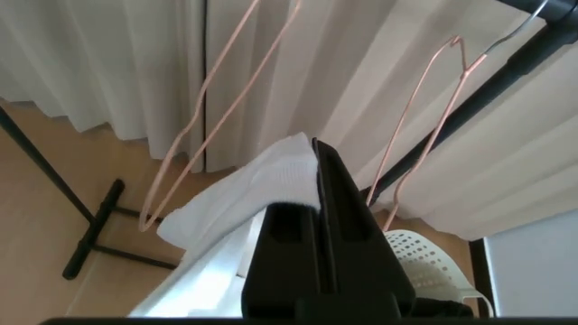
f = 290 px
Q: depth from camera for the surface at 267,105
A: It's 91.2 cm away.
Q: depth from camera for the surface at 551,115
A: It's 76.2 cm away.
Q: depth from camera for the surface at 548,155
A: It's 88.4 cm away.
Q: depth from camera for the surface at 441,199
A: It's 122.6 cm away.
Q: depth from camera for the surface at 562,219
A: It's 112.5 cm away.
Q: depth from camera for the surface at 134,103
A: It's 109.5 cm away.
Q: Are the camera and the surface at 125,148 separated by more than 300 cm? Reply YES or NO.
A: NO.
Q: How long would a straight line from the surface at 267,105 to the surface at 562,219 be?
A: Roughly 121.5 cm.
